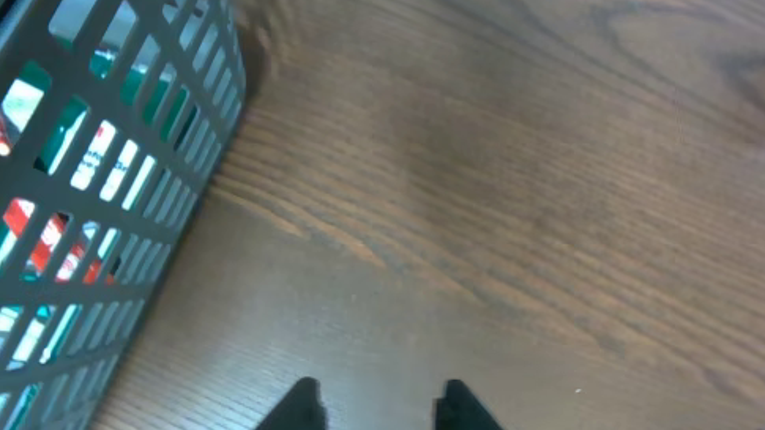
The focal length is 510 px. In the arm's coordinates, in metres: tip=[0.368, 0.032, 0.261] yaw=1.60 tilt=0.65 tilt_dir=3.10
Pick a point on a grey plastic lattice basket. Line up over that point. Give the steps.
Grey plastic lattice basket: at (59, 65)
Where the gripper would land: (352, 347)
Error right in the image ≈ -0.089 m
Error up in the image ≈ 0.089 m
Image right, in the arm's axes = (cos(yaw), sin(yaw)) = (cos(1.60), sin(1.60)) = (-0.029, 1.000)
Image up, in the arm's axes = (-sin(yaw), cos(yaw)) = (-1.000, -0.029)
Move = error right · image right + error up · image up = -0.089 · (-0.029, 1.000) + 0.089 · (-1.000, -0.029) = (-0.086, -0.092) m
Goal = tip + move = (0.368, 0.032) + (-0.086, -0.092) = (0.282, -0.060) m
Distance to move = √((-0.086)² + (-0.092)²) = 0.126 m
Lined up before moving (within 0.02 m)? 0.126 ≥ 0.02, so no
